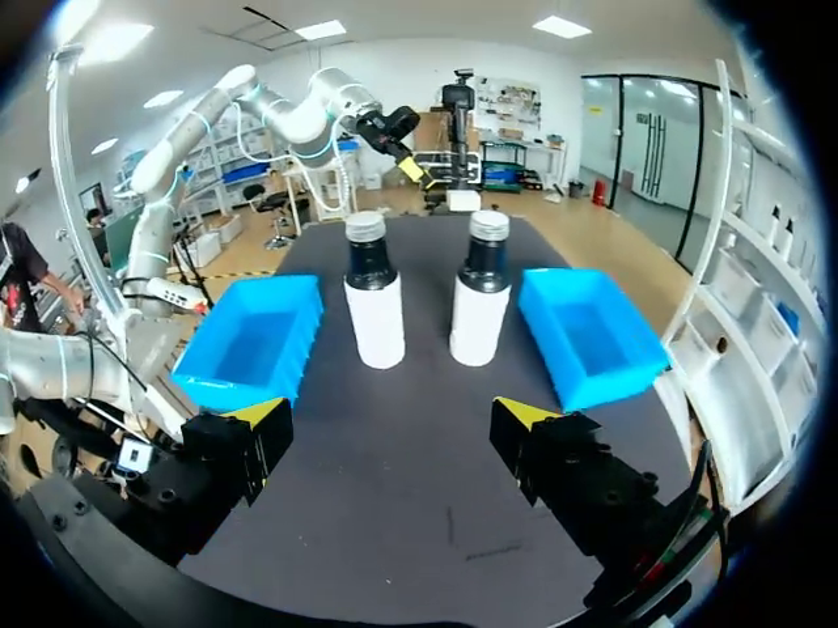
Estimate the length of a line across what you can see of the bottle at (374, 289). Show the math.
Actual size ≈ 5.9 cm
Opposite edges: (346, 292), (400, 287)
Apparent size = √((400 − 346)² + (292 − 287)²) = 54 px
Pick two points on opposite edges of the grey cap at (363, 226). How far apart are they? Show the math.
Actual size ≈ 3.8 cm
Opposite edges: (346, 226), (385, 226)
Apparent size = 385 − 346 = 39 px
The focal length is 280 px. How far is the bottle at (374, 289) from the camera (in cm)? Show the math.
Distance from the camera = focal length × actual size ÷ apparent size = 280 × 5.9 ÷ 54 = 30.6 cm
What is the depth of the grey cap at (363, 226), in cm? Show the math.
Distance from the camera = focal length × actual size ÷ apparent size = 280 × 3.8 ÷ 39 = 27.3 cm
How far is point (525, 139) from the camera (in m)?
3.546
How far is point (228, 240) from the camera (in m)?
2.627
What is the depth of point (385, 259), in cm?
28.5
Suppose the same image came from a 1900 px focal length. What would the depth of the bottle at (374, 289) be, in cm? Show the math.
Distance from the camera = focal length × actual size ÷ apparent size = 1900 × 5.9 ÷ 54 = 207.6 cm
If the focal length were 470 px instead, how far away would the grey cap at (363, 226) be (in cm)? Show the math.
Distance from the camera = focal length × actual size ÷ apparent size = 470 × 3.8 ÷ 39 = 45.8 cm
